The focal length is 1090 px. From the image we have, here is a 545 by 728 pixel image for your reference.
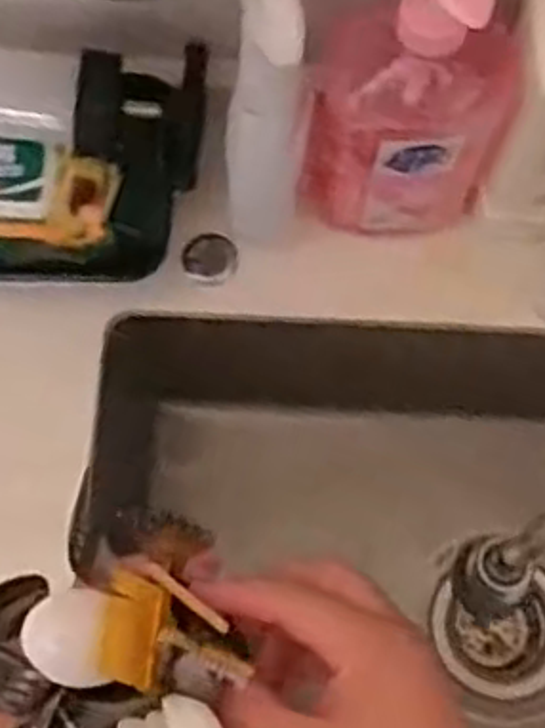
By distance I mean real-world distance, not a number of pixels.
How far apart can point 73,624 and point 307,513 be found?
0.454 m

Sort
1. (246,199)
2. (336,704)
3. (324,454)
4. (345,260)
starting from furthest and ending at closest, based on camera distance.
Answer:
(324,454)
(345,260)
(246,199)
(336,704)

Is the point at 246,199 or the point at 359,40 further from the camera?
the point at 246,199

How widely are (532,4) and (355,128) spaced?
112 mm

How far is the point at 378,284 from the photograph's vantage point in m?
0.711

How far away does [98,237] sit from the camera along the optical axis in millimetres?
671

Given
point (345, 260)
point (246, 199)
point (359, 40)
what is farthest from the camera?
point (345, 260)

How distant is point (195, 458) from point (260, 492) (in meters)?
0.060

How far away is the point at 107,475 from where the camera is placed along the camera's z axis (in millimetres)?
889

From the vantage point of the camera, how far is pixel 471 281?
2.268 feet

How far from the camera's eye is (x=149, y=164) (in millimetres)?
665

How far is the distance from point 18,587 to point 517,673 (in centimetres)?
54.9

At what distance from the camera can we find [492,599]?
53.9 centimetres

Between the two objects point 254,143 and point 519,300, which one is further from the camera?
point 519,300

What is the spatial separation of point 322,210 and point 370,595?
298 mm

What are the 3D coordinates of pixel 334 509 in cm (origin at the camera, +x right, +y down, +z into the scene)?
(4.9, 11.6, 88.1)

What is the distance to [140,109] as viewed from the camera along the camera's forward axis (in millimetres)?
662

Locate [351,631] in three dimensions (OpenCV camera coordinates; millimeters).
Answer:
(32, 109, 453)

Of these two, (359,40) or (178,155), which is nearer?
(359,40)

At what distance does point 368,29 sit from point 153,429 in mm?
414

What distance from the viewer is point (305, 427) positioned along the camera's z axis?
87.1 cm

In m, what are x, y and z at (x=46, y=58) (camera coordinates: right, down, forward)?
(-0.159, -0.215, 0.750)

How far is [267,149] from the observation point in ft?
1.952
